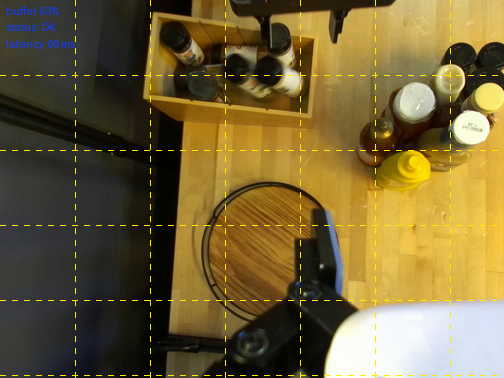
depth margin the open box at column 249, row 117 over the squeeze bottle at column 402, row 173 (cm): 14.5
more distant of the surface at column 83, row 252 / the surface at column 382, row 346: surface at column 83, row 252
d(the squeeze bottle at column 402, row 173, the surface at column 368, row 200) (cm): 14.3
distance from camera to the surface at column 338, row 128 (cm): 66.5
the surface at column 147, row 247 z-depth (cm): 90.4
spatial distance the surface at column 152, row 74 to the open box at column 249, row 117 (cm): 17.3
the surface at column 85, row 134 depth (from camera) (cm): 70.5
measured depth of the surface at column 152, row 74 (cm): 62.8
